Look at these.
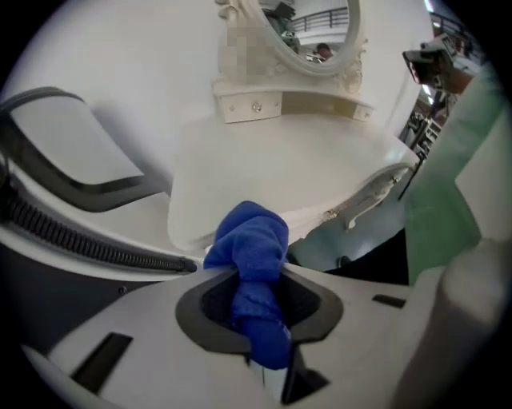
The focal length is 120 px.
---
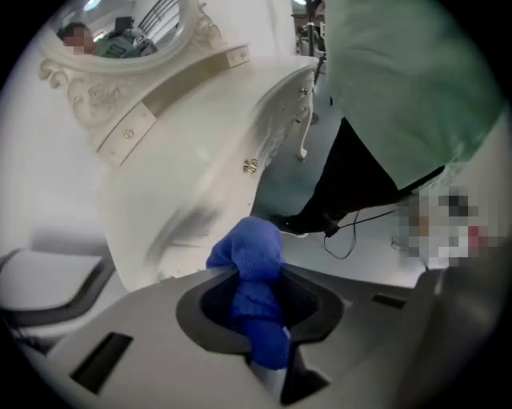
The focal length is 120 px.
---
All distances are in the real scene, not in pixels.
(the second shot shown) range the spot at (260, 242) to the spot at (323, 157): 122.2 cm
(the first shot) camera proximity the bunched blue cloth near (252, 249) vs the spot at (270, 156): the bunched blue cloth near (252, 249)
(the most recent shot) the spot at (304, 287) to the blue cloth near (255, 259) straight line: 4.1 cm
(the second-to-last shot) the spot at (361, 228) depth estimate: 92.0 cm
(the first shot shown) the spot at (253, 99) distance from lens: 25.6 cm
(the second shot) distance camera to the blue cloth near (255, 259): 8.9 cm
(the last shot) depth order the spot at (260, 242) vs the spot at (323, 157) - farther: the spot at (323, 157)
